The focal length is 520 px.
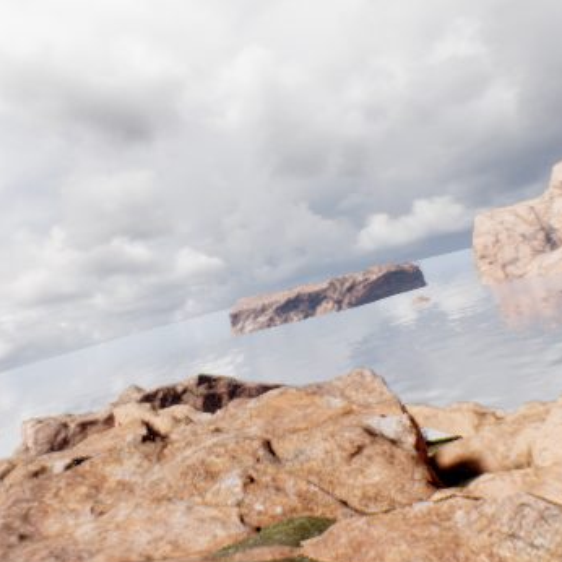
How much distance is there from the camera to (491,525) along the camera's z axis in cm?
2408

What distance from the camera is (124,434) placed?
79.3 meters

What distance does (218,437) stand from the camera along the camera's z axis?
5642 centimetres

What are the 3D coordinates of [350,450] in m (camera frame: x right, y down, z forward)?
(5.09, 13.38, 44.30)

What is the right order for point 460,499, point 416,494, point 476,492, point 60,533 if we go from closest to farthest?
point 460,499 → point 476,492 → point 416,494 → point 60,533

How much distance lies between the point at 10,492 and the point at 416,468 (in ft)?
143

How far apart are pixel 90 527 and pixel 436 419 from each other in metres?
44.0

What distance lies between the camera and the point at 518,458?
47.1 meters

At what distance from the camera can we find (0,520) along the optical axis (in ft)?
150

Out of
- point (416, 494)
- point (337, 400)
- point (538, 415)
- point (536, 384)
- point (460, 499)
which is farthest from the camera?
point (536, 384)

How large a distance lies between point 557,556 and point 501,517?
2676 mm

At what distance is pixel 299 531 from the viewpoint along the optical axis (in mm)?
33160

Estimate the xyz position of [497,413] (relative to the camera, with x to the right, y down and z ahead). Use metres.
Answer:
(26.31, 16.11, 70.40)

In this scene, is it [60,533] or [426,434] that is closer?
[60,533]

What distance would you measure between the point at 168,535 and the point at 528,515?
23311 millimetres

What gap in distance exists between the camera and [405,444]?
44.6 meters

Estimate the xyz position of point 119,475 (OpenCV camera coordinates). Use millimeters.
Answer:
(-17096, 19849, 54816)

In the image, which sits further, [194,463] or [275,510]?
[194,463]

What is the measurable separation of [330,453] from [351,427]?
286 centimetres

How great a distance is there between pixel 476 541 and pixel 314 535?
11172mm

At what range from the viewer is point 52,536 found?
42.6m

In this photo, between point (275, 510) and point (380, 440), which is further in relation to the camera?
point (380, 440)

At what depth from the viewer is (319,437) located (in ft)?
156
